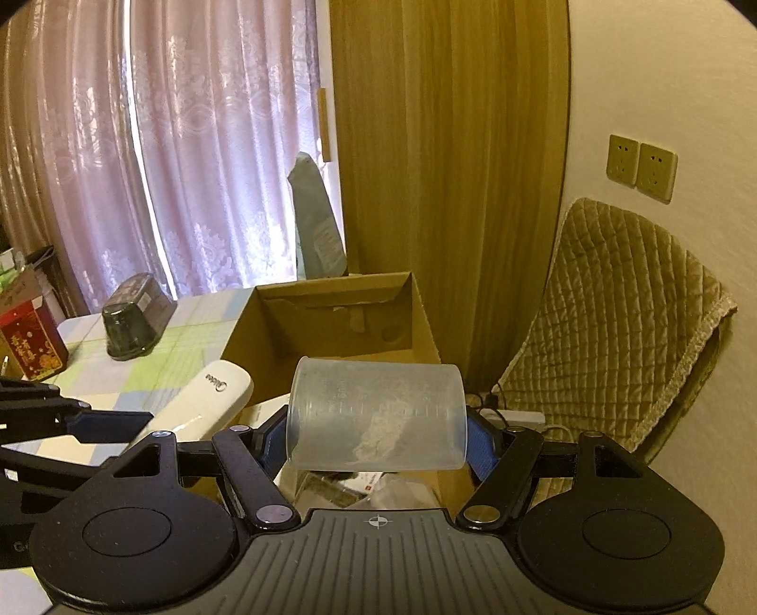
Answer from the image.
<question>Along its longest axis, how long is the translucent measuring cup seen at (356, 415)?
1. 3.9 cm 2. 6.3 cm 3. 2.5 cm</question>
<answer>2. 6.3 cm</answer>
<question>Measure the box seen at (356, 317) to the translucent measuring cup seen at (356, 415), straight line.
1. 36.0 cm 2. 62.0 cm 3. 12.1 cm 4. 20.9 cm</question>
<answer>1. 36.0 cm</answer>
